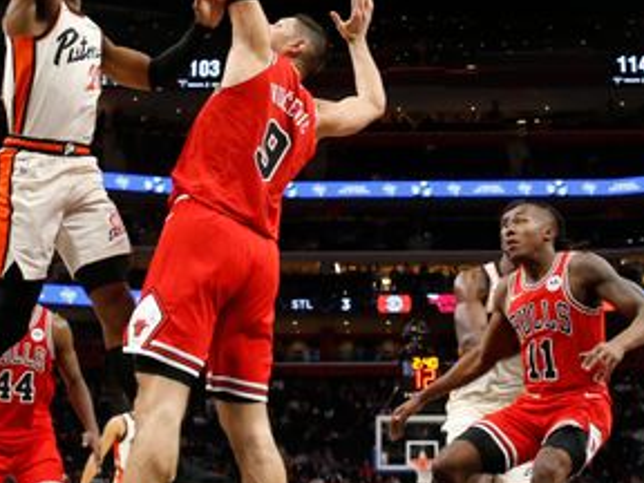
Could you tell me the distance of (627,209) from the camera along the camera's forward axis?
37.6 m

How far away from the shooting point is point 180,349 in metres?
4.34

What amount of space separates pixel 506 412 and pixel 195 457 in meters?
27.6

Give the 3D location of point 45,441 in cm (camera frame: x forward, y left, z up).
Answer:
(807, 157, -113)

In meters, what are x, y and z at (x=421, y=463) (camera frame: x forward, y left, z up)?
(14.92, -1.07, -2.36)

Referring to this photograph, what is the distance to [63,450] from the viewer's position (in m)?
31.7

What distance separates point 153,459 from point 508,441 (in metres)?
2.42

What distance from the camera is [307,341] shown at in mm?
39064

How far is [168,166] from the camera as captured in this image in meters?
37.9

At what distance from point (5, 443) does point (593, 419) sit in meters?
3.49

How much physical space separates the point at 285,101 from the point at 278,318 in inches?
1251

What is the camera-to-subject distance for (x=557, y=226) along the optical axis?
6.43m

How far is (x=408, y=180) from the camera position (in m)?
37.3

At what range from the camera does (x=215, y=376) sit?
4.68 metres

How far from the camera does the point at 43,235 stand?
516 centimetres

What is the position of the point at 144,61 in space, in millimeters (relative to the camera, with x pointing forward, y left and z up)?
(5530, 717, 728)

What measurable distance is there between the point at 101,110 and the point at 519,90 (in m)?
11.6

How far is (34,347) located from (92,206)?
285 centimetres
